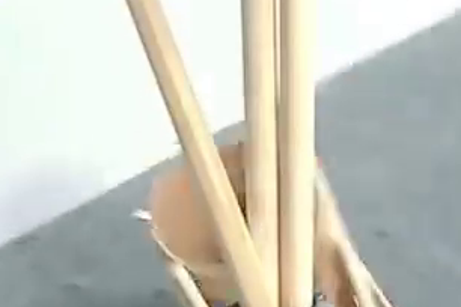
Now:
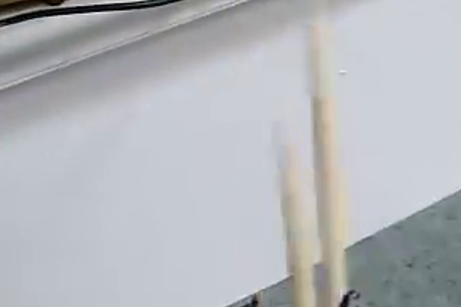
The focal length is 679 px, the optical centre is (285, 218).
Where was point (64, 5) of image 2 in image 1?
out of view
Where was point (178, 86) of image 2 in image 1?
out of view
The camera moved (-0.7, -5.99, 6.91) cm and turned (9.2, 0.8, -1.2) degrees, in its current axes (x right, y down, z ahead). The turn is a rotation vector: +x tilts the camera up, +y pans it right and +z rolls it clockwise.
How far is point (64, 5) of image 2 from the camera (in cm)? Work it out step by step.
Match in image 1: out of view, so can't triangulate
Depth ≈ 33.2 cm
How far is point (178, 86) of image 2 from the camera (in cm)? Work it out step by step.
Match in image 1: out of view, so can't triangulate
Depth ≈ 41.7 cm
